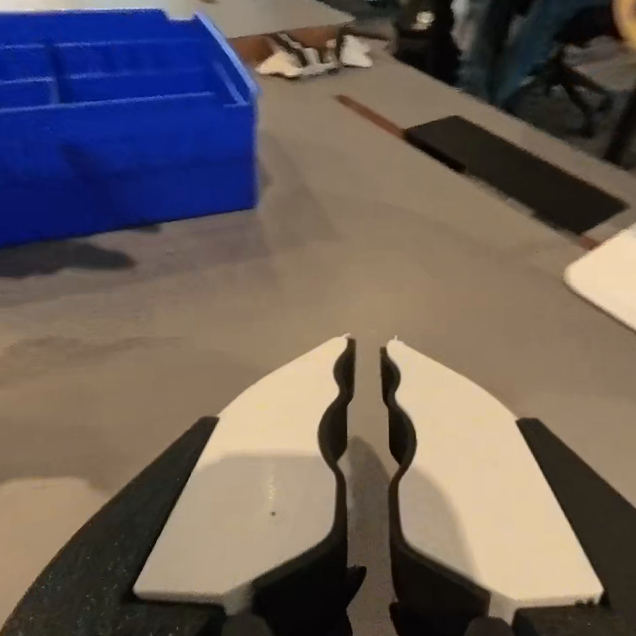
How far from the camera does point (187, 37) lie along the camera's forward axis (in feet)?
1.76

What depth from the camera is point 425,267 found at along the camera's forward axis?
401 mm

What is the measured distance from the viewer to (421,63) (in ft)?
8.36

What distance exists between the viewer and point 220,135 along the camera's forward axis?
1.307 ft

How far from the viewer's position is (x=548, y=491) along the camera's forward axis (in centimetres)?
7.0

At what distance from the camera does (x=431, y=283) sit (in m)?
0.38

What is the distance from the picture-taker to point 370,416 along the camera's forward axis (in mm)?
289

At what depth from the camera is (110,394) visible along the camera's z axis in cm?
30.4

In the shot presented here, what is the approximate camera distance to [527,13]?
80.00 inches

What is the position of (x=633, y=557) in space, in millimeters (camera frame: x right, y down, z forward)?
(46, 35, 58)

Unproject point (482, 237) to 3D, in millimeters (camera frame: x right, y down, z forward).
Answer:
(158, -71, 434)

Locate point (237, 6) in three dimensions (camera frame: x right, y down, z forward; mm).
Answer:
(-112, -470, 818)
